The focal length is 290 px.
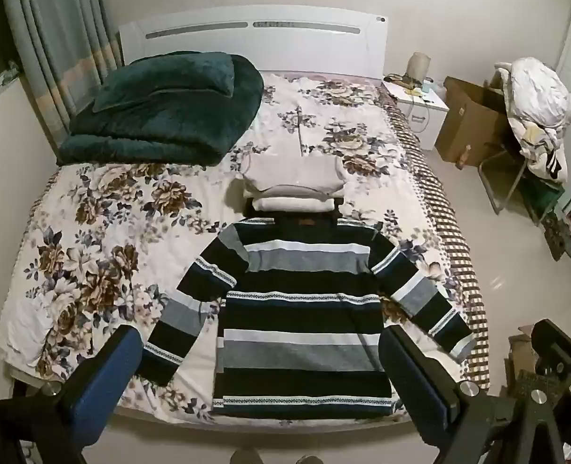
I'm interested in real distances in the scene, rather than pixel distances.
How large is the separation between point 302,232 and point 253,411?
0.533m

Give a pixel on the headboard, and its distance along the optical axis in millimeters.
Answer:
(257, 36), 1530 millimeters

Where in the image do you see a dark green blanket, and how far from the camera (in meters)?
(167,107), 1.034 meters

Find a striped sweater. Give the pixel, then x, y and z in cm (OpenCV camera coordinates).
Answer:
[299, 314], at (3.9, 21.6, 74.0)

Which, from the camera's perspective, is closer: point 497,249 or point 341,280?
point 341,280

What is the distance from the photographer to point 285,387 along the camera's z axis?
635 mm

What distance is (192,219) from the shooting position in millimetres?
912

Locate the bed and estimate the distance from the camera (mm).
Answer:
[36,281], 706 mm

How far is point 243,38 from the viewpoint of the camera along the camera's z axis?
1536mm

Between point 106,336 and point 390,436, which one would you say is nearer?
point 106,336

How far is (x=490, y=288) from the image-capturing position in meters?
1.348

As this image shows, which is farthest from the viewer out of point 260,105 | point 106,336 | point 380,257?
point 260,105

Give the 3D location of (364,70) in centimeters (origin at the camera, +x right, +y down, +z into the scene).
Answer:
(56.6, -110.3, 171.5)

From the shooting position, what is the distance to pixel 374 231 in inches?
35.01

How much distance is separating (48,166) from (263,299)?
1413 mm

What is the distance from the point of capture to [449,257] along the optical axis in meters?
0.868

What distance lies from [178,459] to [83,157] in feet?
4.399

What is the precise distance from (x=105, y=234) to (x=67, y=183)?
0.406m

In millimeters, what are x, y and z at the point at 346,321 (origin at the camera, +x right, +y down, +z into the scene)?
(165, 234, 728)

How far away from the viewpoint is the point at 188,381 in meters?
0.631

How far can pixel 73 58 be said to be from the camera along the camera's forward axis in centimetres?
109.5
